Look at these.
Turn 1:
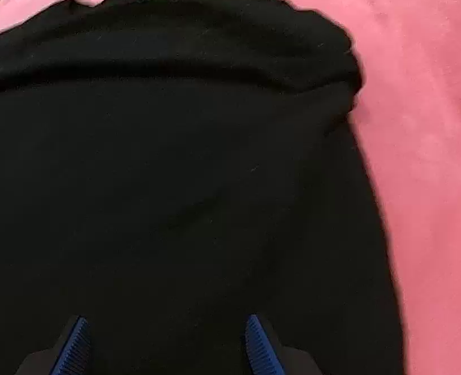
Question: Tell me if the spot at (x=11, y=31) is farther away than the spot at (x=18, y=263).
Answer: yep

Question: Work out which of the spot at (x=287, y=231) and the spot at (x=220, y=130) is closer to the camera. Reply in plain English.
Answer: Looks like the spot at (x=287, y=231).

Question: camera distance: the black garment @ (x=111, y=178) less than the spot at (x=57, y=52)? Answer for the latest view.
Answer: yep

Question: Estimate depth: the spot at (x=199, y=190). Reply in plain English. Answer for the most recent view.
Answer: It's about 15.9 centimeters away.

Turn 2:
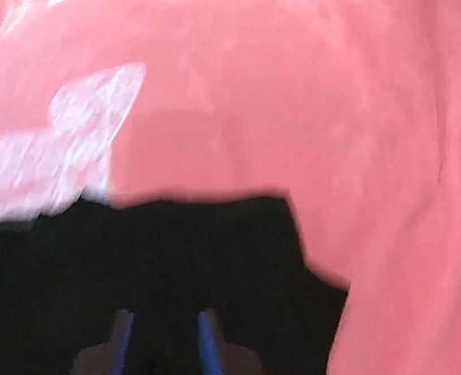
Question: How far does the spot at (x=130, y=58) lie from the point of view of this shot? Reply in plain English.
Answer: Roughly 34.0 centimeters from the viewpoint.

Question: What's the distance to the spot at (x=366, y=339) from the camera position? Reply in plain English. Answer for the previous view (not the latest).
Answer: It's 11.8 centimeters away.

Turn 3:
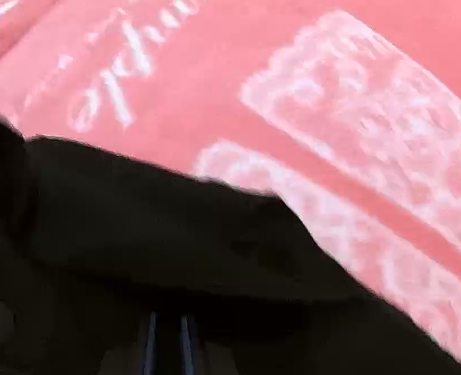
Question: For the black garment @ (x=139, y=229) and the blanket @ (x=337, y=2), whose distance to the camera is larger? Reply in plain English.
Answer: That would be the blanket.

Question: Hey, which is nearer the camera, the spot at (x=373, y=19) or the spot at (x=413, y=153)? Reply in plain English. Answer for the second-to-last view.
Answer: The spot at (x=413, y=153) sits closer.

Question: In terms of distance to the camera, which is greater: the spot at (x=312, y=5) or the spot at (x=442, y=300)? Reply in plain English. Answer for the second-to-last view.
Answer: The spot at (x=312, y=5) is the more distant one.

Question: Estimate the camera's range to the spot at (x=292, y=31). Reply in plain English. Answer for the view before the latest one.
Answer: Maybe 36.8 centimeters.

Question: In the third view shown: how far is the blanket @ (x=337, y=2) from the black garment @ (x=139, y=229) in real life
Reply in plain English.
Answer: I'd say 17.0 centimeters.

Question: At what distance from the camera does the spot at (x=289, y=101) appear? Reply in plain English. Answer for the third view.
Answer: Roughly 15.0 centimeters from the viewpoint.

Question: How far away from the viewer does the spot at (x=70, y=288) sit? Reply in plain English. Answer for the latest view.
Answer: The spot at (x=70, y=288) sits about 11.2 centimeters away.

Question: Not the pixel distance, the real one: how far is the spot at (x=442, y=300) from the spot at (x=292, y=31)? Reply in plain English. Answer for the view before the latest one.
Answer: Somewhere around 31.1 centimeters.

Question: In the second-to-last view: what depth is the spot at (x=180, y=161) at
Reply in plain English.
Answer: About 25.1 centimeters.

